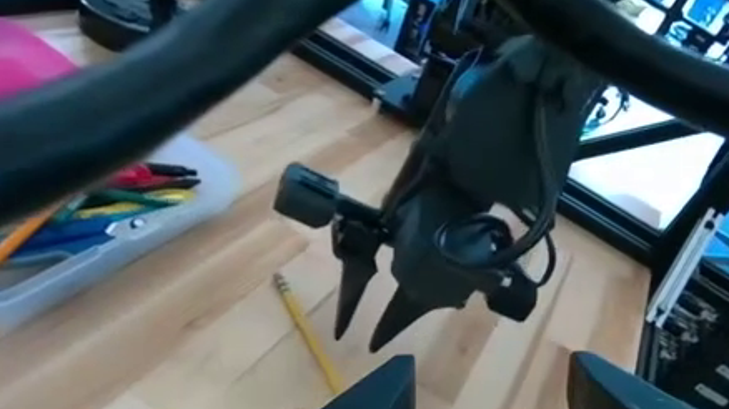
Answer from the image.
I need the approach-axis distance from the fingertips to the orange pencil at (7,250). Give it in centimetres. Return JSON.
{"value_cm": 21.8}
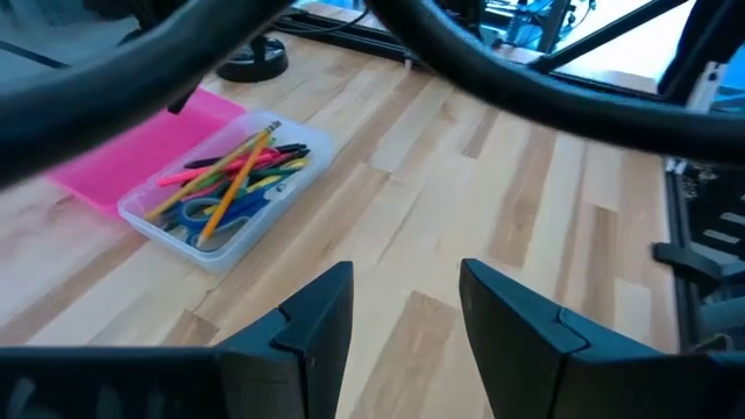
I need the approach-axis distance from the fingertips to the yellow pencil at (262,141). Give it in centimetres. Return JSON.
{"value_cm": 34.7}
